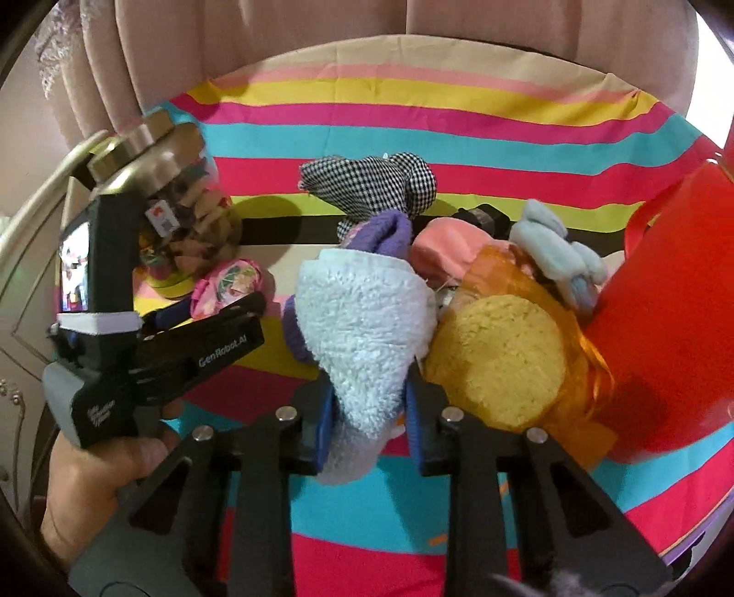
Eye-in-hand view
which one is more distant the yellow sponge or the spot at (x=148, y=183) Of the pair the yellow sponge and the spot at (x=148, y=183), the one farther out is the spot at (x=148, y=183).
ok so the spot at (x=143, y=378) and the spot at (x=201, y=114), which one is further away from the camera in this shot Measured from the camera, the farther of the spot at (x=143, y=378) and the spot at (x=201, y=114) is the spot at (x=201, y=114).
What distance is there between the spot at (x=322, y=216) and the light-blue plush at (x=555, y=253)? The distance from the spot at (x=322, y=216) to the light-blue plush at (x=555, y=253) is 234 mm.
Find the distance between the spot at (x=529, y=321) and the camera. The spot at (x=529, y=321) appears at a camera distance of 114 mm.
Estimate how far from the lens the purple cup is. I'd need a view that shows the purple cup, and this one doesn't.
